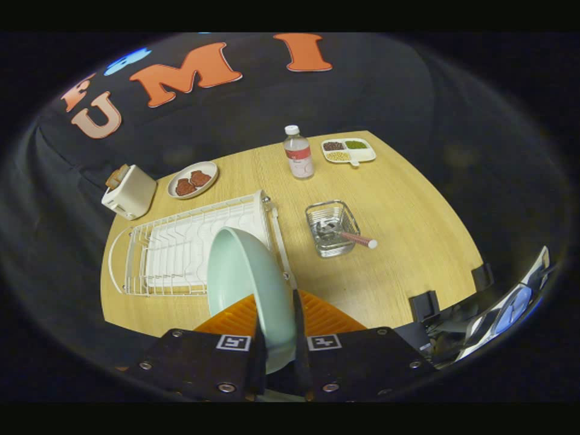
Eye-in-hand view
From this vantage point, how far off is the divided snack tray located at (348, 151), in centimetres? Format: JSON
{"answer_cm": 54.0}
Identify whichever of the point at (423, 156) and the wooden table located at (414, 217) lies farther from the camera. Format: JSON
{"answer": "point at (423, 156)"}
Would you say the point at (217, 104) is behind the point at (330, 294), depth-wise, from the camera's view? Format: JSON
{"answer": true}
